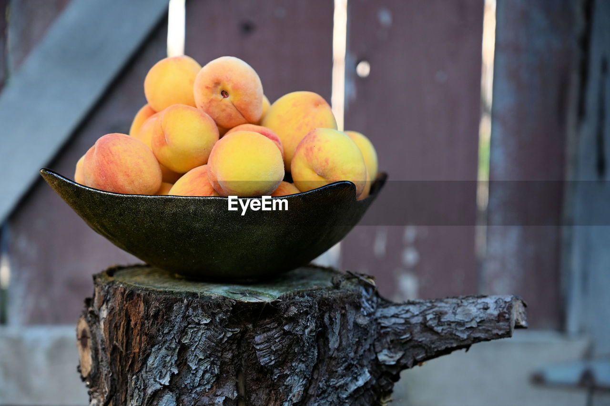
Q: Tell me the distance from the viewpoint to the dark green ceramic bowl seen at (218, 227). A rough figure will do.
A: Approx. 567mm.
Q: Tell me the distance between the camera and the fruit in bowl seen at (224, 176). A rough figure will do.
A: Approx. 550mm.
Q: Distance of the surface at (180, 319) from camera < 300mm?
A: No.
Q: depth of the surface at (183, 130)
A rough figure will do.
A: Approx. 585mm.
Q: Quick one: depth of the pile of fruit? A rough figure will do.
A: Approx. 565mm.
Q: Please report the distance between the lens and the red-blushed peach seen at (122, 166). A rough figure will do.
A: Approx. 579mm.
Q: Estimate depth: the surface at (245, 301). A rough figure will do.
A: Approx. 582mm.
